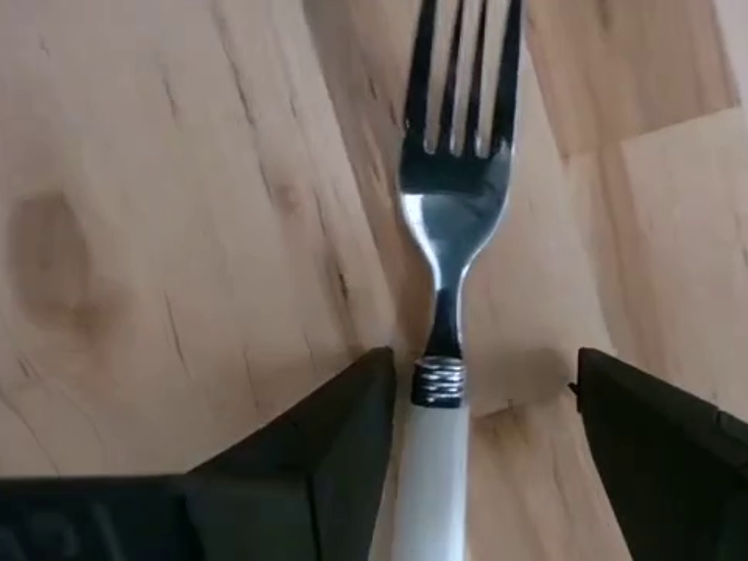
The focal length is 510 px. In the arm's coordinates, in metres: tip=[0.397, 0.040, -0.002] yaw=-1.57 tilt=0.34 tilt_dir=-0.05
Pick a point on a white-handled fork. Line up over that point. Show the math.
White-handled fork: at (451, 312)
Going straight down, the gripper lands at: (490, 362)
Gap right in the picture ≈ -0.009 m
Gap up in the picture ≈ 0.011 m
Picture right, in the arm's axes = (cos(yaw), sin(yaw)) = (cos(-1.57), sin(-1.57)) = (0.001, -1.000)
Picture up, in the arm's axes = (-sin(yaw), cos(yaw)) = (1.000, 0.001)
Move = gap right · picture right + gap up · picture up = -0.009 · (0.001, -1.000) + 0.011 · (1.000, 0.001) = (0.011, 0.009) m
Target = tip + move = (0.397, 0.040) + (0.011, 0.009) = (0.408, 0.049) m
Length of the move = √(0.011² + 0.009²) = 0.014 m
Already lined up (within 0.02 m)? 0.014 < 0.02, so yes
